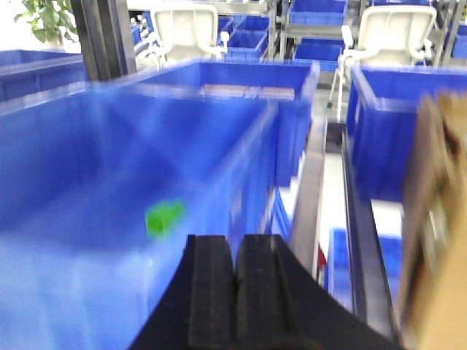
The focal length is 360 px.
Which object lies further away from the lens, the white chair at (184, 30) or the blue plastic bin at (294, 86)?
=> white chair
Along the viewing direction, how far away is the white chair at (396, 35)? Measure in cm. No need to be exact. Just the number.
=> 198
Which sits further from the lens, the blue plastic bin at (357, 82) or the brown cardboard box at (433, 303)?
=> blue plastic bin
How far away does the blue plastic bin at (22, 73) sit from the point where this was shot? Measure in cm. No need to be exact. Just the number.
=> 72
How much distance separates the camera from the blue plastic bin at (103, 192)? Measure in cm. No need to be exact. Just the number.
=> 57
